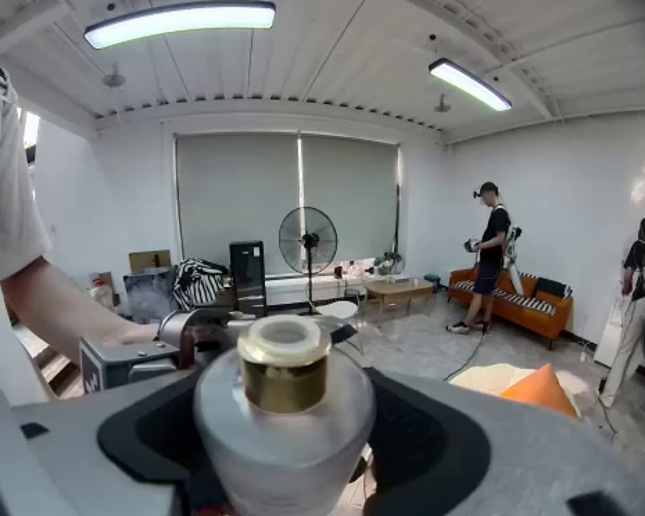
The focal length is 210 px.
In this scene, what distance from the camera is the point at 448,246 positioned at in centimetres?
403.5

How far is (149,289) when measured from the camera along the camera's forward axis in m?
1.89

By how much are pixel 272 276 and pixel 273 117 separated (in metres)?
2.41

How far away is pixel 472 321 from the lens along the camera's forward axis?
2.51 meters

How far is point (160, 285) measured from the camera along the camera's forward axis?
1.94 m

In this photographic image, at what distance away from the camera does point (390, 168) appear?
3672 millimetres

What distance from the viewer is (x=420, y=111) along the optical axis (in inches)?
115.94

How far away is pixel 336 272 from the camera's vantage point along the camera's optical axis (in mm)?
3447

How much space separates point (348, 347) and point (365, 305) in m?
1.14

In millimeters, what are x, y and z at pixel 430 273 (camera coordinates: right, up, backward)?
(2132, -293, -4009)

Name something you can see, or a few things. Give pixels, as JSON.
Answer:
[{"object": "container", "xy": [285, 476]}]

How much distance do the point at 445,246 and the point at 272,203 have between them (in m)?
3.42

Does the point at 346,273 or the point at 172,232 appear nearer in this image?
the point at 172,232

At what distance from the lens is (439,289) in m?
4.01

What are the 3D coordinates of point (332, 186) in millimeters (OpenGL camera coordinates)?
(173, 1148, -3334)

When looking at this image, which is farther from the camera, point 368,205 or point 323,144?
point 368,205

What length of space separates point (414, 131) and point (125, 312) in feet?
18.29

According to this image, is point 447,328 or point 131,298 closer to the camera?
point 131,298
